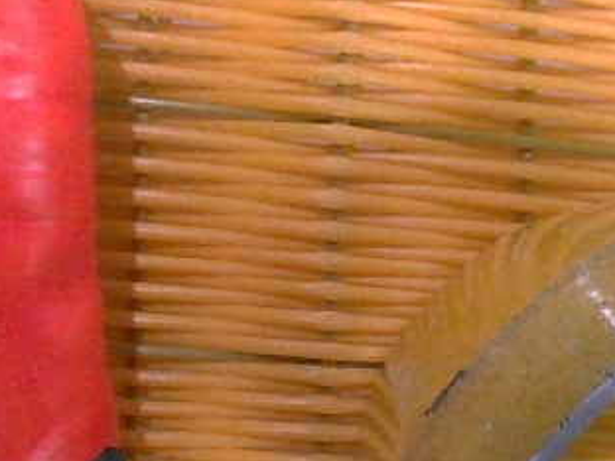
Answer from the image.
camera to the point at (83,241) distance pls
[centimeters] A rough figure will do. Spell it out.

twelve centimetres

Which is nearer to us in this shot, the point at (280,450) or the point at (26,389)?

the point at (26,389)

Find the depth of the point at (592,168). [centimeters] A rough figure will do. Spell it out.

fifteen centimetres

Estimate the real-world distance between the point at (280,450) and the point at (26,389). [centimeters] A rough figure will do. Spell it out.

five centimetres

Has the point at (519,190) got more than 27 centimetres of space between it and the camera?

no

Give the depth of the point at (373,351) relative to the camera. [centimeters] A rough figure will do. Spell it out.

fifteen centimetres

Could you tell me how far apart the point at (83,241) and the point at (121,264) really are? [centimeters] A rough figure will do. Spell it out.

two centimetres

